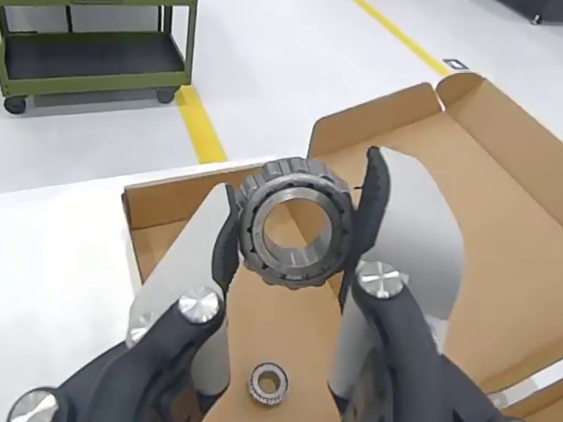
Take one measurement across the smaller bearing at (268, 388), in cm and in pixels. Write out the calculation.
Actual span ~ 3.8 cm
Endpoints: (268, 362), (268, 406)
Span in pixels = 406 - 362 = 44 px
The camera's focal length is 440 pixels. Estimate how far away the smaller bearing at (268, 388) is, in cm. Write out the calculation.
Depth = focal length * actual span / span in pixels = 440 * 3.8 / 44 = 38.0 cm
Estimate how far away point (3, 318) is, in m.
0.42
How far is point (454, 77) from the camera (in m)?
0.52
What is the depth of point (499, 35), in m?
2.26
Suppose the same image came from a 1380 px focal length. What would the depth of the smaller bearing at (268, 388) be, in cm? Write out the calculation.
Depth = focal length * actual span / span in pixels = 1380 * 3.8 / 44 = 119.2 cm
